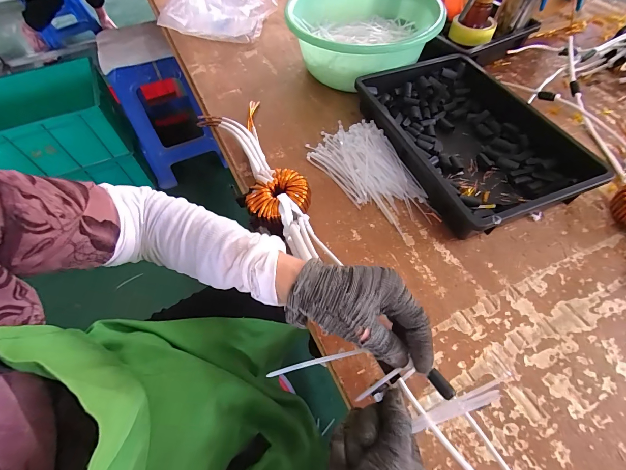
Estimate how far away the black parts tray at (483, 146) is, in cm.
51.8
